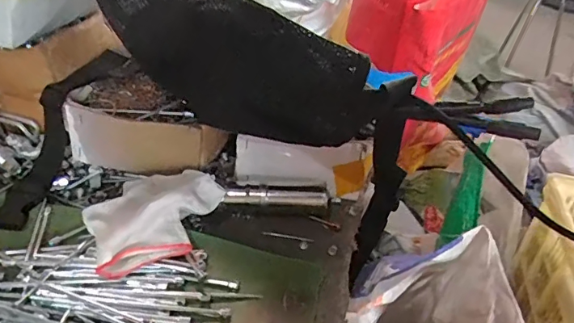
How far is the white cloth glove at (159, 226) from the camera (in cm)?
37.6
